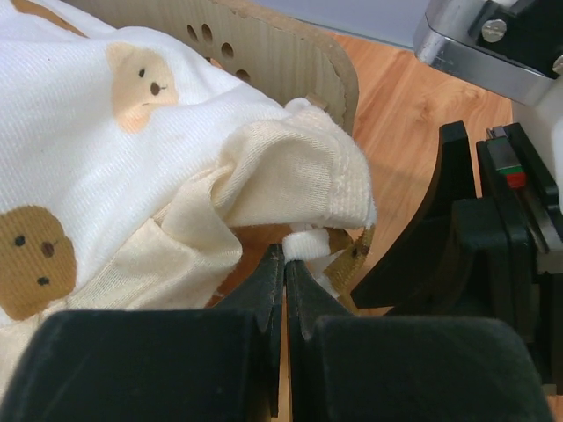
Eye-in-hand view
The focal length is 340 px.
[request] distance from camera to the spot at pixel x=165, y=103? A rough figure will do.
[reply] 6 inches
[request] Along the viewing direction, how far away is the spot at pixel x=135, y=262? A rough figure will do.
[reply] 5 inches
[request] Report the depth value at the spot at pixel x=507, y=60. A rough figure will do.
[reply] 4 inches
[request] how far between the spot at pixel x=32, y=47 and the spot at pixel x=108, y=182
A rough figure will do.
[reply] 2 inches
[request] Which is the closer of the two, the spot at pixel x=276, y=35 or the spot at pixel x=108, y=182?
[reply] The spot at pixel x=108, y=182
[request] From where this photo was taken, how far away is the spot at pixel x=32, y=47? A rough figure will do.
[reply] 5 inches
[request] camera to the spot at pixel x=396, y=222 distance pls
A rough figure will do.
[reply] 11 inches
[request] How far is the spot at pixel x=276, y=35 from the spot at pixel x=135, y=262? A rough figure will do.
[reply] 5 inches
